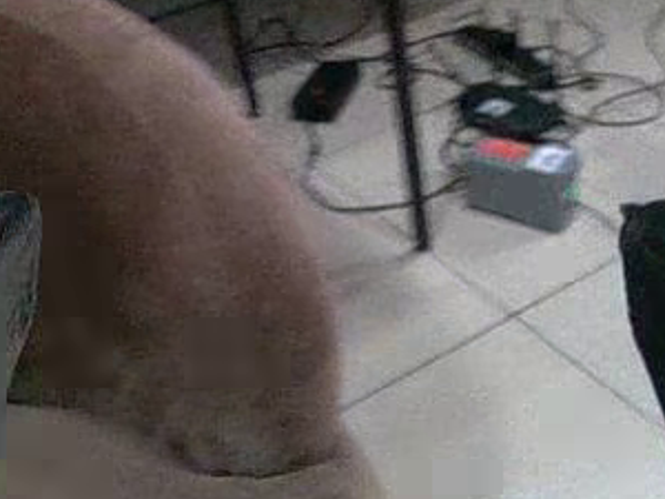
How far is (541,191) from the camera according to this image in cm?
130.9

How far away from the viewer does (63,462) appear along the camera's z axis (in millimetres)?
657

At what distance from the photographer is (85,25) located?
605 millimetres

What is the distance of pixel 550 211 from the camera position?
1319 mm

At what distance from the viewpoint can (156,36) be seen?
0.615 meters

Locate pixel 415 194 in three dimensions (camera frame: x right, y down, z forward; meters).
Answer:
(0.115, -0.079, 1.273)

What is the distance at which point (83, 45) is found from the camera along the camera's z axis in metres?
0.598

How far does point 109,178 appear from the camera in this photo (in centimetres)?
59.1

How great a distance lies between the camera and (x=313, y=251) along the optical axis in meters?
0.590

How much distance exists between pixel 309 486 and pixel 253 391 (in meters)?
0.080

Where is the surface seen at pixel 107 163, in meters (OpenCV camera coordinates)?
(-0.150, -0.057, 0.589)

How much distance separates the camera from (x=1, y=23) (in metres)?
0.612

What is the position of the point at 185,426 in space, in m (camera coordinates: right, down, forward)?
(-0.101, 0.120, 0.628)
